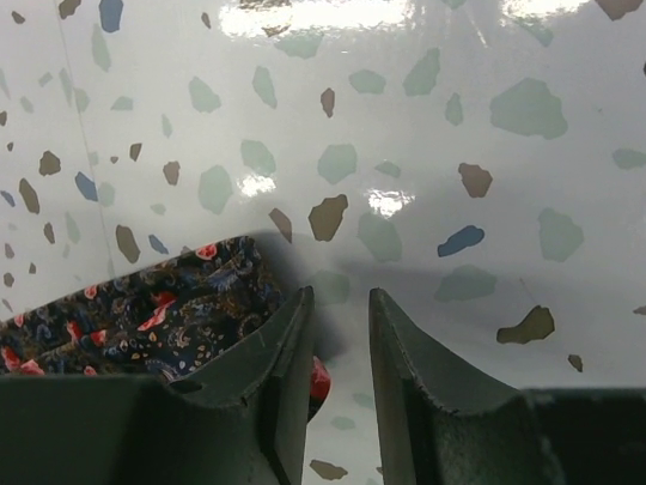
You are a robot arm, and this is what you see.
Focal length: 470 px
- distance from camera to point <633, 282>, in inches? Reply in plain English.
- The camera is separated from point <633, 282> by 4.8 in.
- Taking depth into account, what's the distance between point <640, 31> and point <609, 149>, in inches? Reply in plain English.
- The estimated distance from point <609, 149> to point <640, 31> is 1.1 in.
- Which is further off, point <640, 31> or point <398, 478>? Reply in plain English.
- Comparing point <640, 31> with point <398, 478>, the object at greater depth is point <640, 31>.
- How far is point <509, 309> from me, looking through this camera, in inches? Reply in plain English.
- Measured from the camera, point <509, 309> is 5.6 in away.
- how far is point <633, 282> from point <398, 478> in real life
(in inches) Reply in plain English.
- Point <398, 478> and point <633, 282> are 3.5 in apart.
